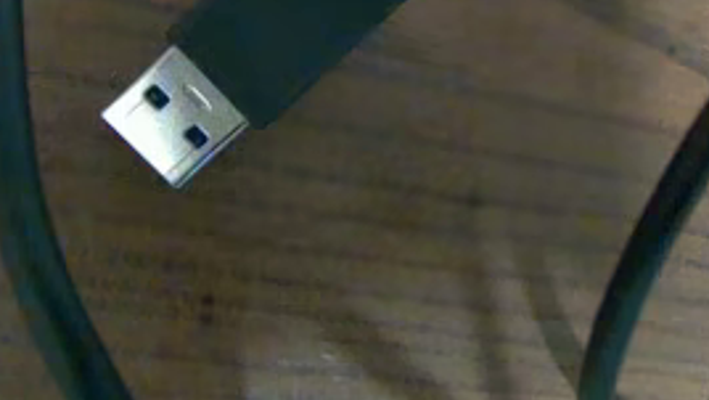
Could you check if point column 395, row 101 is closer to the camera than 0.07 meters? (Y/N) N
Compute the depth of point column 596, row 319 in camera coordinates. 0.128 meters
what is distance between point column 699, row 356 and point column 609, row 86 0.047 meters
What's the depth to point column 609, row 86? 0.126 meters
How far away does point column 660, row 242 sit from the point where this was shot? 0.128 meters
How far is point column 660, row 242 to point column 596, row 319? 0.015 meters
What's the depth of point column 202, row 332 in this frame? 0.114 meters
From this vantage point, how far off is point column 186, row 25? 0.106 meters
